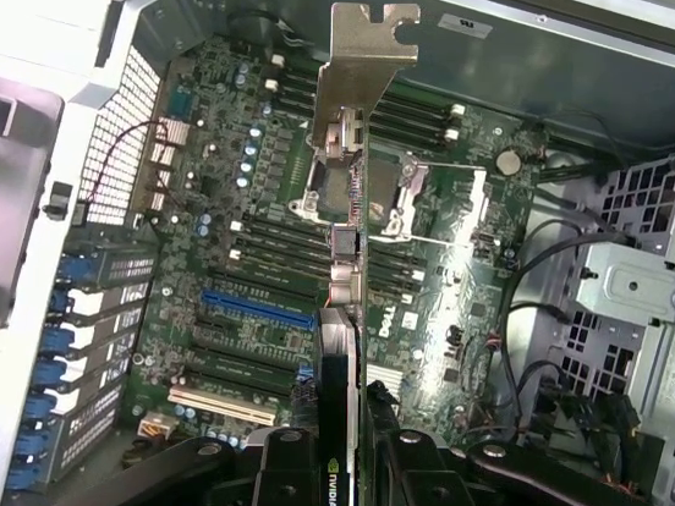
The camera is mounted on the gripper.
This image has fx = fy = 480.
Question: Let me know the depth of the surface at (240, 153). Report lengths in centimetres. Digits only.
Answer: 38.6

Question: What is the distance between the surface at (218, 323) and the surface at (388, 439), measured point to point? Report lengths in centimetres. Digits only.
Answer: 29.9

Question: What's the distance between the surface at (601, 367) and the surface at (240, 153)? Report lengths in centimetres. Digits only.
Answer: 32.2

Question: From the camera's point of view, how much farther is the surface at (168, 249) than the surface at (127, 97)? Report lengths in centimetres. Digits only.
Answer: 9.4

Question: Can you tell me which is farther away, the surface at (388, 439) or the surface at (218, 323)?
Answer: surface at (218, 323)

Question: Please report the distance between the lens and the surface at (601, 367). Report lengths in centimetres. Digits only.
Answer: 36.5

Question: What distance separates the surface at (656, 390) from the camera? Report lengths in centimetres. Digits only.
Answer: 32.9

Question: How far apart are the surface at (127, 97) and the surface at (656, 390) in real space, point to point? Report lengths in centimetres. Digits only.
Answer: 39.3

